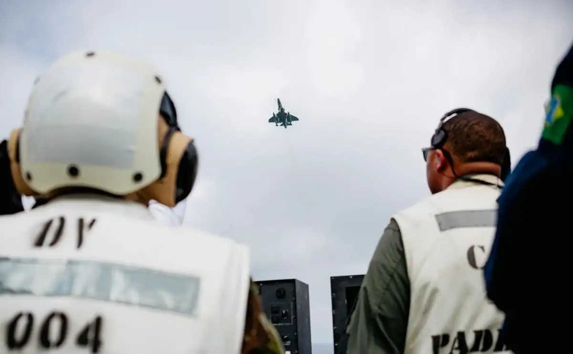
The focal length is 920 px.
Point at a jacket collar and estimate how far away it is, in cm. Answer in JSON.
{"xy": [99, 205], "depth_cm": 129.0}
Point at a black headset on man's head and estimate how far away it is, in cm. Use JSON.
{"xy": [442, 138], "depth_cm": 174.6}
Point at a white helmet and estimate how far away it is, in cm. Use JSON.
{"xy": [93, 125], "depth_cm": 129.3}
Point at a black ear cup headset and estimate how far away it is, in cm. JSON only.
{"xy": [186, 159], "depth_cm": 137.5}
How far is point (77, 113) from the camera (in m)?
1.30
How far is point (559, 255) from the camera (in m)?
1.03
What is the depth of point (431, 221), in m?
1.63
